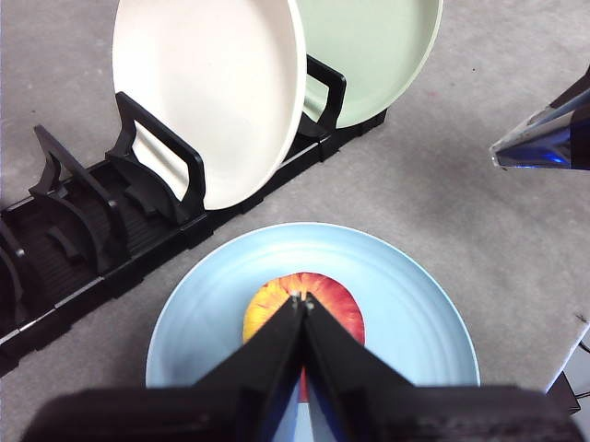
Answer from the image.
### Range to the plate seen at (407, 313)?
~30.0 cm

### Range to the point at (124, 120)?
~35.3 cm

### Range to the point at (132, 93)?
~35.4 cm

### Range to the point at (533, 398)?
~5.5 cm

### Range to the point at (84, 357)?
~27.5 cm

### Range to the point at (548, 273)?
~33.8 cm

